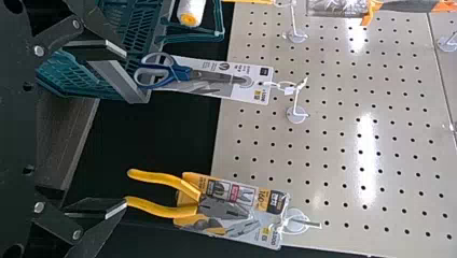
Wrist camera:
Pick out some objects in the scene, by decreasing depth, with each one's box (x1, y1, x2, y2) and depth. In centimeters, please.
1. white pegboard hook: [274, 0, 308, 43], 46.7 cm
2. teal plastic basket: [37, 0, 163, 100], 44.0 cm
3. white pegboard hook: [287, 77, 309, 124], 40.8 cm
4. blue scissors: [134, 53, 248, 89], 34.2 cm
5. white pegboard hook: [283, 207, 322, 234], 34.0 cm

